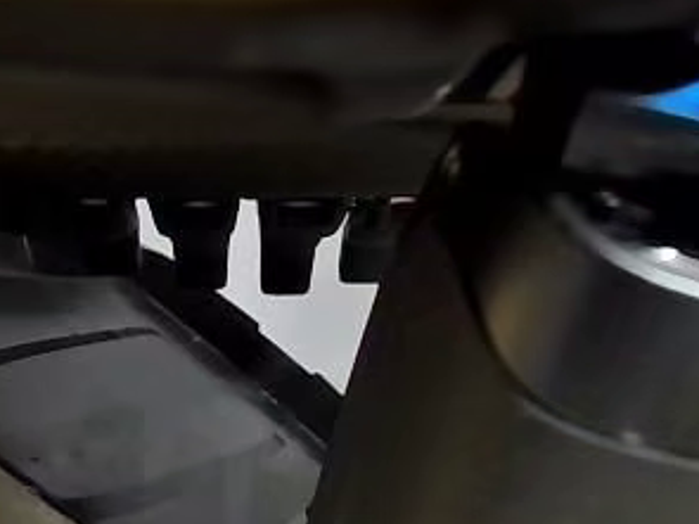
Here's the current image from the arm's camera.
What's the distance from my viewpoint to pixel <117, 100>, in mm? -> ~58 mm
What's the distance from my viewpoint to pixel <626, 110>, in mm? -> ~57 mm
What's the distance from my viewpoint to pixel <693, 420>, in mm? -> ~56 mm
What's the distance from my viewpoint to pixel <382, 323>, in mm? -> ~70 mm
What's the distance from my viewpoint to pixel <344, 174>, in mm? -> ~126 mm
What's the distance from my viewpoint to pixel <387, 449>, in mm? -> ~66 mm
